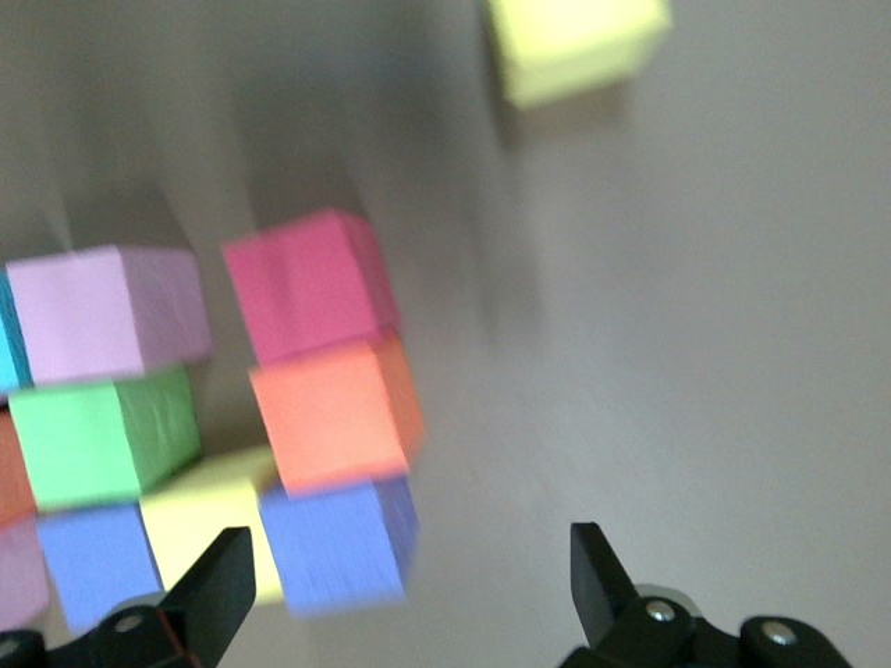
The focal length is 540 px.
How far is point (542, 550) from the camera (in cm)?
31.2
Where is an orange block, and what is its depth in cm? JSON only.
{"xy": [341, 411], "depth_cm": 24.7}
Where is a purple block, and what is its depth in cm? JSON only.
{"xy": [106, 312], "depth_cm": 25.2}
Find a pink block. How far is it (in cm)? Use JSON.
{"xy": [311, 281], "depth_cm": 24.0}
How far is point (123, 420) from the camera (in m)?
0.26
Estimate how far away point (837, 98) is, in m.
0.27
